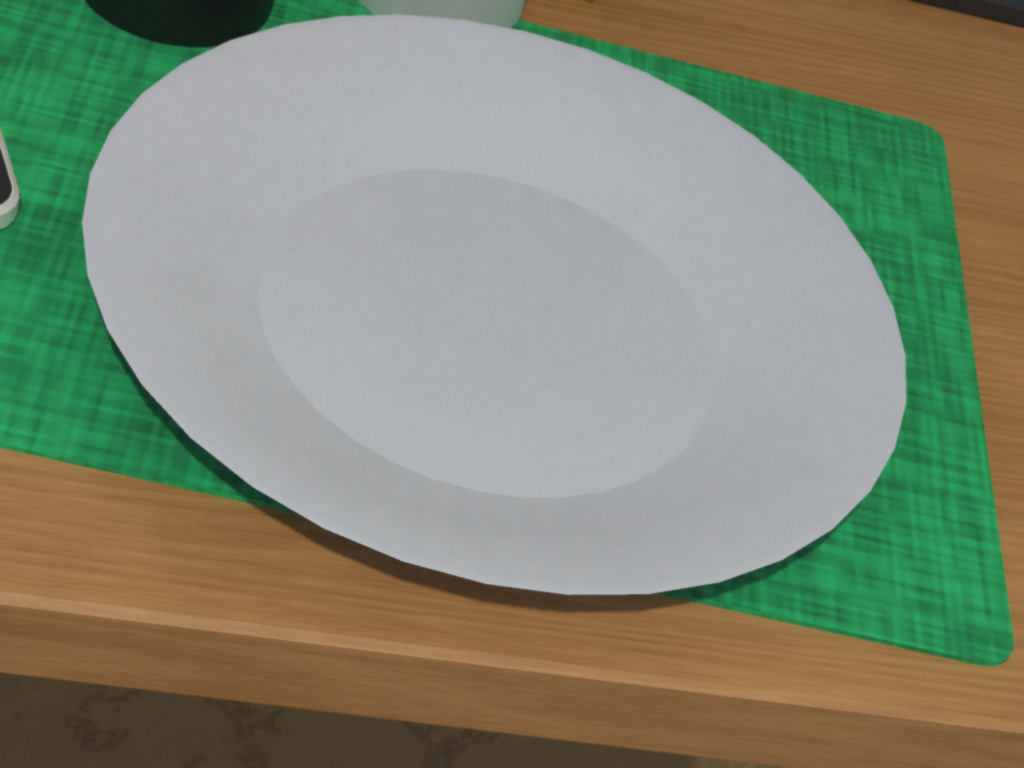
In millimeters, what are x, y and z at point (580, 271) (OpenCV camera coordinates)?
(19, -31, 580)

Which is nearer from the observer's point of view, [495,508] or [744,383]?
[495,508]

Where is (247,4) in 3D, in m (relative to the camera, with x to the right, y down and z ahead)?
(-0.078, -0.112, 0.616)

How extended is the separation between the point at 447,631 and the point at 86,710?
0.809 meters

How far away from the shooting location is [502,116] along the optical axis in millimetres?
610

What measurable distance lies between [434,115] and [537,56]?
3.9 centimetres

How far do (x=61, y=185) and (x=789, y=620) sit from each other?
22.4 centimetres

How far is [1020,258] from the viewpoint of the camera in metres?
0.647

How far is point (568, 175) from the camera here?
60.6cm

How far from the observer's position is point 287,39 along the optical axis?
592 mm

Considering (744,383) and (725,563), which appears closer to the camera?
(725,563)

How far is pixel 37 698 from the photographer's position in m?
1.242

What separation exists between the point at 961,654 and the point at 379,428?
155 mm

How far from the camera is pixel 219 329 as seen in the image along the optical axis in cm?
52.1

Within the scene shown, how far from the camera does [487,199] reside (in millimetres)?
593

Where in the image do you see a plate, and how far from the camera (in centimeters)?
(494, 304), 56.1 centimeters

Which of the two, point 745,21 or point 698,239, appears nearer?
point 698,239

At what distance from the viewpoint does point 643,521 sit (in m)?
0.509
